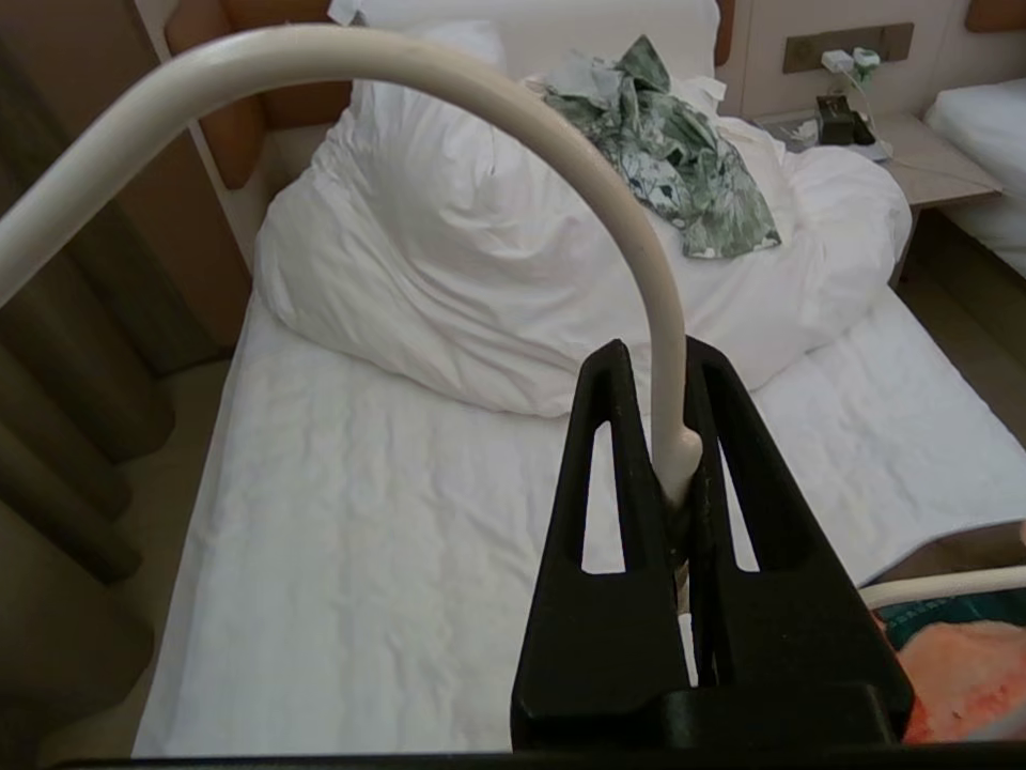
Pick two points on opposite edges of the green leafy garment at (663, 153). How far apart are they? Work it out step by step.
True size ≈ 37.9 cm
Edge pixels: (584, 54), (743, 253)
Size in pixels = √((743 − 584)² + (253 − 54)²) = 255 px
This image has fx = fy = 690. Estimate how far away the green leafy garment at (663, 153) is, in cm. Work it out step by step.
Distance = focal length × true size ÷ size in pixels = 690 × 37.9 ÷ 255 = 102.6 cm
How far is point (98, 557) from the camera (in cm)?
147.1
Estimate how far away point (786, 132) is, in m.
1.883
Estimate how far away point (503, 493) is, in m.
0.983
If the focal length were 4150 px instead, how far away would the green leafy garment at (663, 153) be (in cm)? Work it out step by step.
Distance = focal length × true size ÷ size in pixels = 4150 × 37.9 ÷ 255 = 616.8 cm
